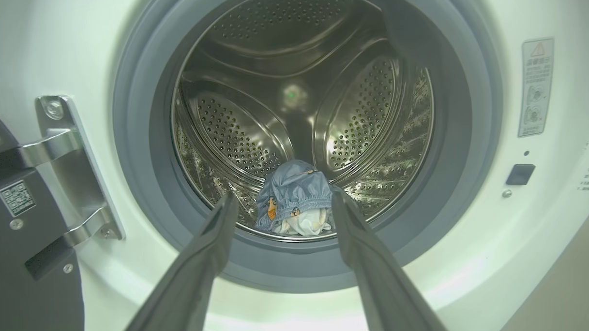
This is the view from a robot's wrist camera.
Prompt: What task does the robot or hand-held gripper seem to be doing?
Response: Loading or unloading laundry

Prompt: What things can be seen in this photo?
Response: A front-loading washing machine with a metal drum, some fabric items inside it, a door hinge, a warning label and two gripper fingers are in view.

Prompt: Is it the point at [58, 245] or the spot near [294, 197] that's farther from the camera?
Response: the spot near [294, 197]

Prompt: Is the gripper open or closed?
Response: The gripper is open.

Prompt: Work out how far the point at [90, 85] is from the camera's viewpoint. (Unit: cm) A rough figure will do.
Response: 16 centimetres

Prompt: What's the depth of the point at [299, 269] in this frame? (Unit: cm) A rough figure will do.
Response: 29 centimetres

